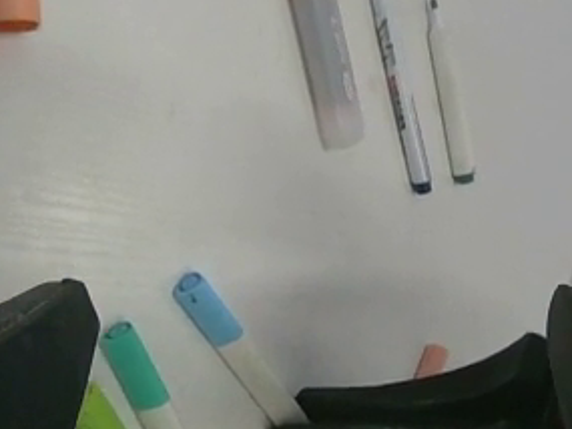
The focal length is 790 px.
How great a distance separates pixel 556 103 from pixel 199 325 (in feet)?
1.376

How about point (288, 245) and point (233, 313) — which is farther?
point (288, 245)

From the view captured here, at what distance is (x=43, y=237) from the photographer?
252mm

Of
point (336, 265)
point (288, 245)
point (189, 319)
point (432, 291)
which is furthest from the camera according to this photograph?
point (432, 291)

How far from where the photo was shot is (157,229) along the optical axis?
28.8 centimetres

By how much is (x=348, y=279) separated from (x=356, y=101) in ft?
0.282

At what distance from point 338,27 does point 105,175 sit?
139 millimetres

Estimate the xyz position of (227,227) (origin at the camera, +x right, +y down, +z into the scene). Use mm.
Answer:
(-23, 5, 317)

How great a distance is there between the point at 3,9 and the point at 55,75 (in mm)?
36

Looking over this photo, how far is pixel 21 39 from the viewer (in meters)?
0.247

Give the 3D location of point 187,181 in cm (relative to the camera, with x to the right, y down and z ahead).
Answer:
(-3.7, -1.2, 30.1)

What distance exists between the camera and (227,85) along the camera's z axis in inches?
12.55

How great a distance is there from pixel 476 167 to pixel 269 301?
0.708 ft

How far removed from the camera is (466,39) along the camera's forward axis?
48.9 centimetres

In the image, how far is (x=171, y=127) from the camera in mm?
295

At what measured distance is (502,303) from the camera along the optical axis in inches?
20.61

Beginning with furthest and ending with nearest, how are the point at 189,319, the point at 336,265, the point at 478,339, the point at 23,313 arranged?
the point at 478,339, the point at 336,265, the point at 189,319, the point at 23,313

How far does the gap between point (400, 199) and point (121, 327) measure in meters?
0.196

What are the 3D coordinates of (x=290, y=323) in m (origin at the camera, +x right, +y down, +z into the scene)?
(0.002, 0.048, 0.346)

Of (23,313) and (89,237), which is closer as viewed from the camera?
(23,313)

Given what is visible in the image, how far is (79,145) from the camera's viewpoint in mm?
263

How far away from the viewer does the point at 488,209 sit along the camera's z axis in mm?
508

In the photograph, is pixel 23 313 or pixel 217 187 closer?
pixel 23 313
